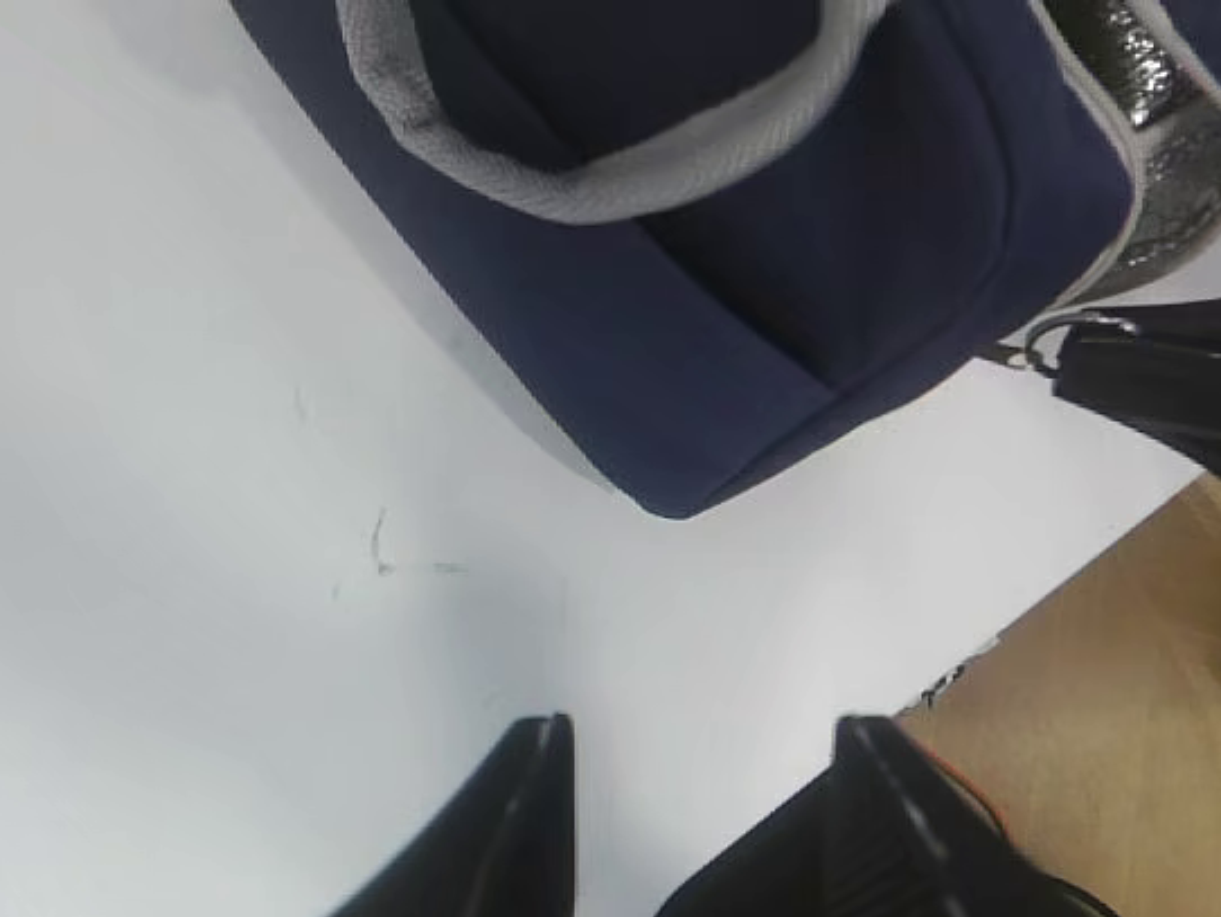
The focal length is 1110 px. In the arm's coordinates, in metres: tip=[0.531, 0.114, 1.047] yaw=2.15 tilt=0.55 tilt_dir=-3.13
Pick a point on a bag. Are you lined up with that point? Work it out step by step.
Bag: pixel (708, 294)
Going straight down, the gripper lands at: (451, 676)
Offset right in the image ≈ 0.038 m
Offset up in the image ≈ 0.093 m
Image right, in the arm's axes = (cos(yaw), sin(yaw)) = (cos(2.15), sin(2.15)) = (-0.547, 0.837)
Image up, in the arm's axes = (-sin(yaw), cos(yaw)) = (-0.837, -0.547)
Move = offset right × image right + offset up × image up = 0.038 × (-0.547, 0.837) + 0.093 × (-0.837, -0.547) = (-0.099, -0.019) m
Target = tip + move = (0.531, 0.114) + (-0.099, -0.019) = (0.432, 0.095) m
Distance to move = √((-0.099)² + (-0.019)²) = 0.101 m
Lined up (within 0.02 m)? 0.101 ≥ 0.02, so no
